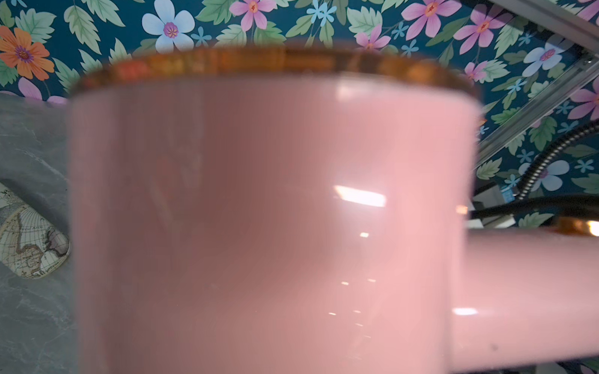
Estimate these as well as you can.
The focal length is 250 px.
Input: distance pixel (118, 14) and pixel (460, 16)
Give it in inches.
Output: 24.1
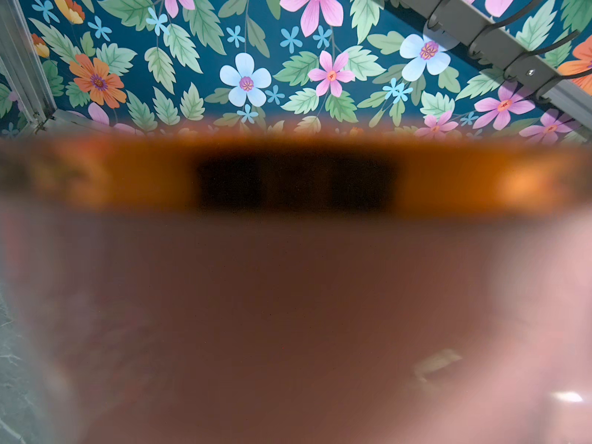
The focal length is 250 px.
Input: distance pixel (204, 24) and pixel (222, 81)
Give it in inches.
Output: 3.1
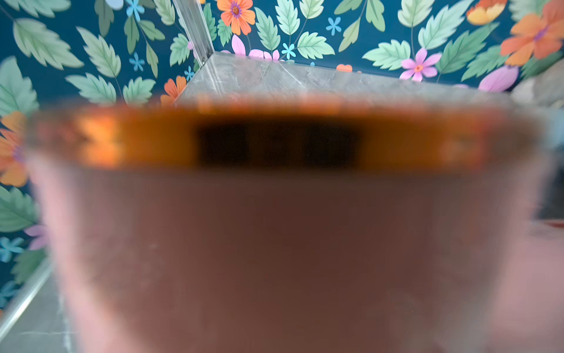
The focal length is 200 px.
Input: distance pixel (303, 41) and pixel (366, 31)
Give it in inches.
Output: 4.7
